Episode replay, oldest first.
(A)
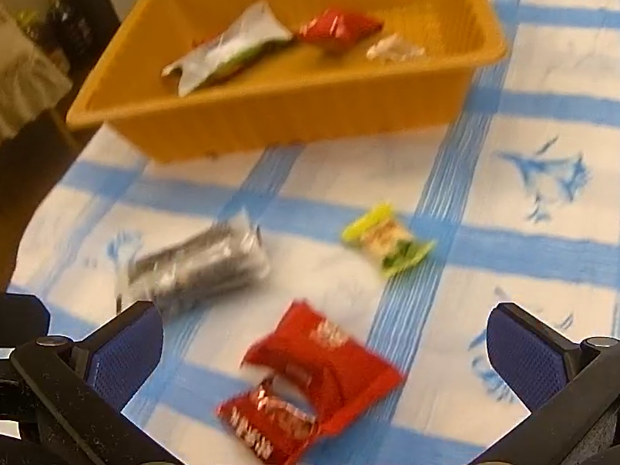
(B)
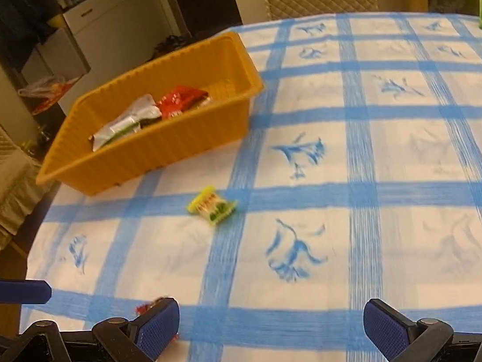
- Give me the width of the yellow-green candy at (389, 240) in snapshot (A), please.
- Roughly 2.6cm.
